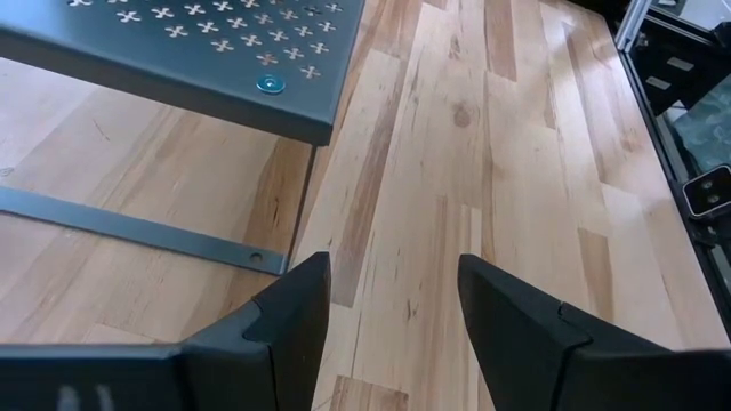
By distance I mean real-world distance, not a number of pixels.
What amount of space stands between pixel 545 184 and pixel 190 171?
12.23 inches

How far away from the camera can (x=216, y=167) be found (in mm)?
265

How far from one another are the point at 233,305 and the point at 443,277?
0.471 ft

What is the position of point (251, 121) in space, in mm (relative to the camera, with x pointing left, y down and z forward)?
(40, -30, 126)

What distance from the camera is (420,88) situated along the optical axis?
1.251 ft

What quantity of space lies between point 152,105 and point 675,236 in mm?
492

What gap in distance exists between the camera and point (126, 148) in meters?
0.253

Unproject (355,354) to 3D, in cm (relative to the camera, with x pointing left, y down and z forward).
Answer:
(0.7, 8.8, 22.3)

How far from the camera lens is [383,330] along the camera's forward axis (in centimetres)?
23.5

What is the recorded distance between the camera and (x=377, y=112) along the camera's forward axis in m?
0.344

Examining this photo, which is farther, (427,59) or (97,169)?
(427,59)

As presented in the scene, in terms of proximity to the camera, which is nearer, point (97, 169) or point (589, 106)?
point (97, 169)

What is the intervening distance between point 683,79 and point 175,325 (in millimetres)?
917

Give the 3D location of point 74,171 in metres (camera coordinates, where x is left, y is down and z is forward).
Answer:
(0.188, -0.024, 0.235)

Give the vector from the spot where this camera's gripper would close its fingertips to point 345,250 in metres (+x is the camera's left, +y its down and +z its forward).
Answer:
(0.026, 0.010, 0.149)

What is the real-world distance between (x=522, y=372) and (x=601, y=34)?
708mm

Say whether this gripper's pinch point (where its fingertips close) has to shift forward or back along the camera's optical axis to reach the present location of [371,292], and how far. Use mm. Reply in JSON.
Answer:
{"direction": "forward", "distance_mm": 137}

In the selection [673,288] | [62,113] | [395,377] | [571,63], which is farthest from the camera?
[571,63]

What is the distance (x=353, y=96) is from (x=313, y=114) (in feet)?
0.769

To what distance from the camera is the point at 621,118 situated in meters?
0.468

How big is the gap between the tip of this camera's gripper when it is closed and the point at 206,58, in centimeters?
9.6

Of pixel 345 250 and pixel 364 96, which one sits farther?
pixel 364 96

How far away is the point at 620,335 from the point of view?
63mm

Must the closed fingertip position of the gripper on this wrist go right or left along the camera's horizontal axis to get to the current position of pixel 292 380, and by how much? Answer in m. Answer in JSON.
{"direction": "left", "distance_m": 0.024}

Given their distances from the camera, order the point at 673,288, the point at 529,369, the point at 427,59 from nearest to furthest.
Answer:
the point at 529,369
the point at 673,288
the point at 427,59

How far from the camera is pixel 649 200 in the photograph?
388 mm

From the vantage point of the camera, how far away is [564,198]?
352 mm
